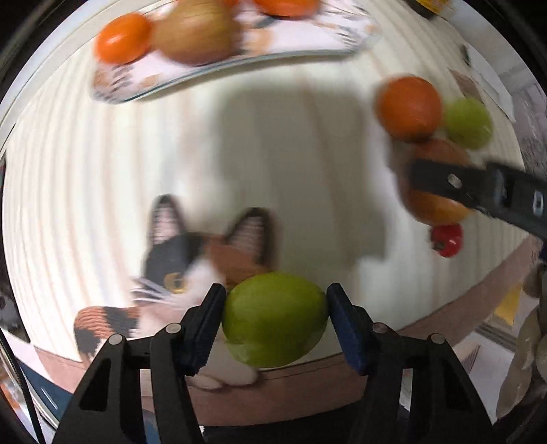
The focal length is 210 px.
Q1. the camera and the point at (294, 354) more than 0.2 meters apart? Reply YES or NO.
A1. NO.

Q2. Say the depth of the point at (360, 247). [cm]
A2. 14.3 centimeters.

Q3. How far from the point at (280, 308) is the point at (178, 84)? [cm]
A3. 18.5 centimeters.

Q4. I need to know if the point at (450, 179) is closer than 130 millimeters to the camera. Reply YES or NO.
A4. YES.

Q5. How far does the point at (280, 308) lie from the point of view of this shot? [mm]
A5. 93 millimeters.

